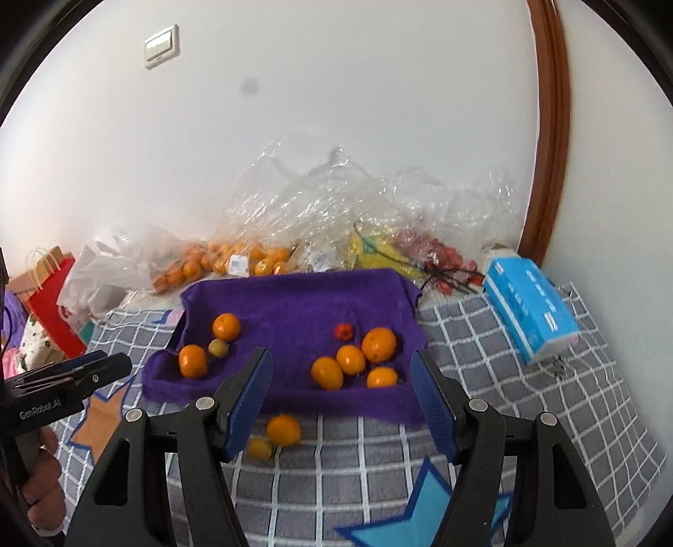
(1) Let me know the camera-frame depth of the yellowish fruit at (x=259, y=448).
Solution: Approx. 0.209 meters
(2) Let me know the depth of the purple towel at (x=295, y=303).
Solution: Approx. 0.395 meters
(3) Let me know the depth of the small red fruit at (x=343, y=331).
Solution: Approx. 0.320 meters
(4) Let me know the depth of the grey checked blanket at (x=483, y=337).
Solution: Approx. 0.307 meters
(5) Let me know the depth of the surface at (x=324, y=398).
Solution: Approx. 0.240 meters
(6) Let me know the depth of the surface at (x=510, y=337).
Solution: Approx. 0.290 meters
